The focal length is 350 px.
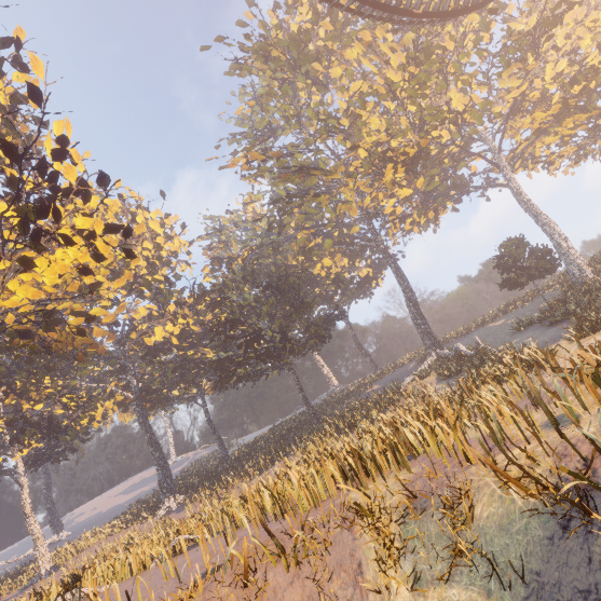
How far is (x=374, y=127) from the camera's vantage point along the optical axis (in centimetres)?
2663

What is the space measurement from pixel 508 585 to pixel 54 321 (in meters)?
21.7

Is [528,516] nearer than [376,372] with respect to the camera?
Yes

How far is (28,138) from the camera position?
22046 mm

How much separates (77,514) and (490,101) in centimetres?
9284

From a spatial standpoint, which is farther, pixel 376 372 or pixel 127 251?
pixel 376 372

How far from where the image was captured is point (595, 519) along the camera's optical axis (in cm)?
441

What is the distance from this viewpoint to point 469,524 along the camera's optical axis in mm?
5915

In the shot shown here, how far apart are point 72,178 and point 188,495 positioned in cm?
3231

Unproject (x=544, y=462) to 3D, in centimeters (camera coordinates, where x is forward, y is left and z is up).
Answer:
(572, -412, -274)

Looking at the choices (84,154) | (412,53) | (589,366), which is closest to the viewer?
(589,366)

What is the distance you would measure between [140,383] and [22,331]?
2351 cm

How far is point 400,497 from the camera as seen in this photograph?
7.43 meters

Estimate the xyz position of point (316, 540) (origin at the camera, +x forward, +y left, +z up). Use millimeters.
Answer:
(7621, -371, -5395)

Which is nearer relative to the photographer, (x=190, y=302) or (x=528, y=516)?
(x=528, y=516)

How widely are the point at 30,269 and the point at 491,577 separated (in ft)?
59.6

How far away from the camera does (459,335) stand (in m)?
40.0

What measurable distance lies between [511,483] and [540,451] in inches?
32.4

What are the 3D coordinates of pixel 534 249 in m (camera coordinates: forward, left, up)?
(29.56, -20.11, 4.32)

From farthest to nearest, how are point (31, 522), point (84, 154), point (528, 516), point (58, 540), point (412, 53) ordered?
1. point (58, 540)
2. point (31, 522)
3. point (412, 53)
4. point (84, 154)
5. point (528, 516)

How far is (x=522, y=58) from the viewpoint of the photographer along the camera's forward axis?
24858 millimetres

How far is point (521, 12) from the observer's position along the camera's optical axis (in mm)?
30340

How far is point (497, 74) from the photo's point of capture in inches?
1025
